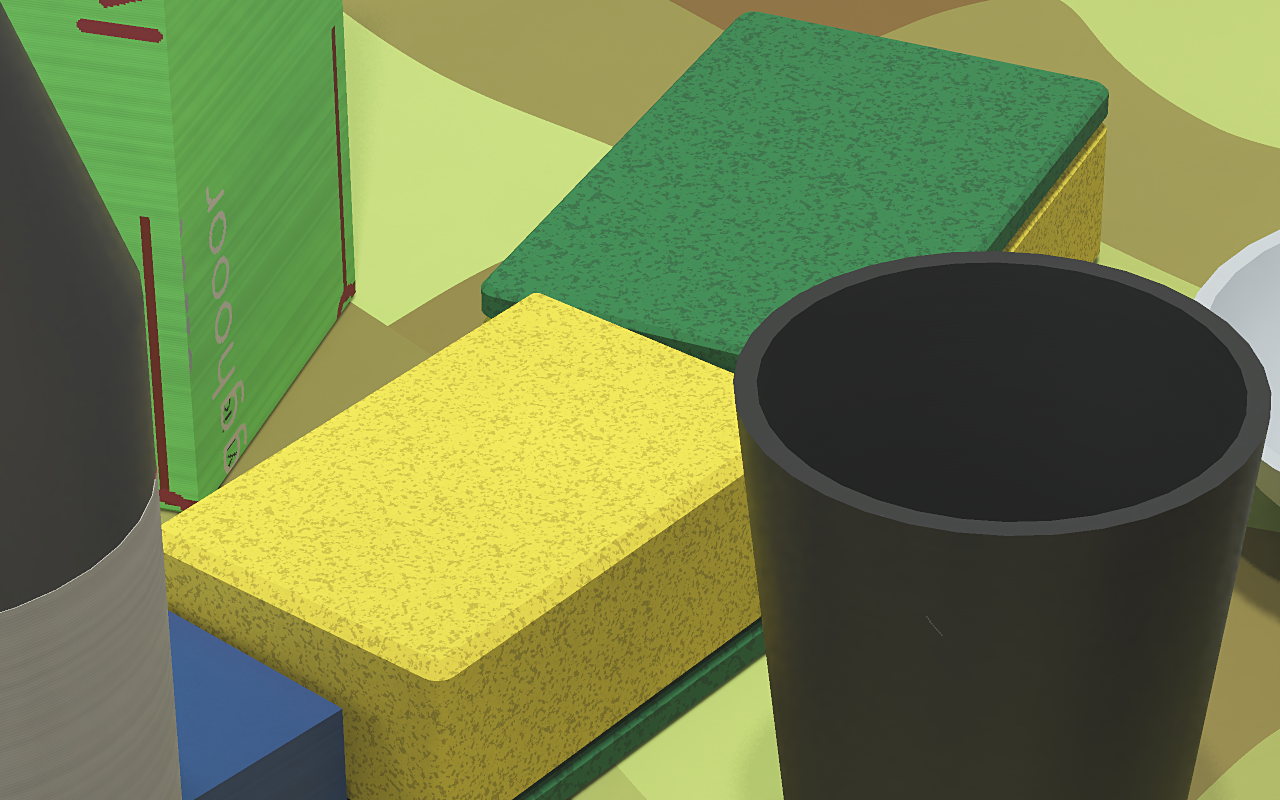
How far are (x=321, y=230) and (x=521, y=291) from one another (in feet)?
0.184

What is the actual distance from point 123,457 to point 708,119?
0.269 metres

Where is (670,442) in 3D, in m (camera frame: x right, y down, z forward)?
(0.004, 0.006, 0.652)

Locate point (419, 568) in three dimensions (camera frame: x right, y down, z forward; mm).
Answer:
(-31, 24, 624)

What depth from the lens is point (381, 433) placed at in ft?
2.146

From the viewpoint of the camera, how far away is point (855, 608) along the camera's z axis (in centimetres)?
54.8

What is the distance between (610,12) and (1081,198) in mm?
134

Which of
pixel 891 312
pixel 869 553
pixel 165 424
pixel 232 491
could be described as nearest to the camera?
pixel 869 553

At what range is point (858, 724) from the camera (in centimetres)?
56.0

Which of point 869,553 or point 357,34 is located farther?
point 357,34

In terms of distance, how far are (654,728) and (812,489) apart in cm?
11.8

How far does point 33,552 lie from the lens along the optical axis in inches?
18.88

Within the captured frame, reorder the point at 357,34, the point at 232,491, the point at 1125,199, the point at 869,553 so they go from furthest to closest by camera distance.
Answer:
1. the point at 357,34
2. the point at 1125,199
3. the point at 232,491
4. the point at 869,553

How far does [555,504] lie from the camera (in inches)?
25.11

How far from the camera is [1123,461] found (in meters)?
0.592

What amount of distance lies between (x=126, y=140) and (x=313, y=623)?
0.094 metres

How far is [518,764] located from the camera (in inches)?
24.65

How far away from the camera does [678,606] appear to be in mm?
646

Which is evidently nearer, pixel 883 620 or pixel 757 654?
pixel 883 620

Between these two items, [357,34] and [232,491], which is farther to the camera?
[357,34]

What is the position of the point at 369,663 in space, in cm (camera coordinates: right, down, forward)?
(-3.7, 3.6, 61.2)

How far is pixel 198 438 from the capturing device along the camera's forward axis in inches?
27.45

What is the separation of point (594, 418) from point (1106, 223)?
0.156m
